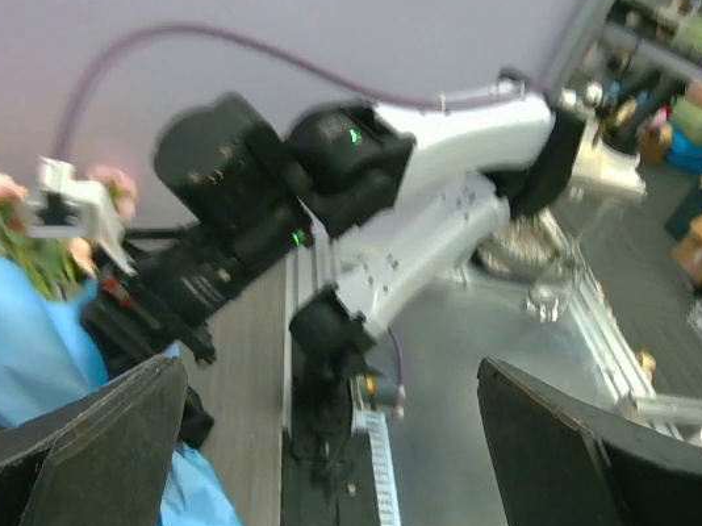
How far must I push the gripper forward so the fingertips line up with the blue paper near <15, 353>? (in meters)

Around 0.167 meters forward.

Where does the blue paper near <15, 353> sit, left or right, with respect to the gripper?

Easy: left.

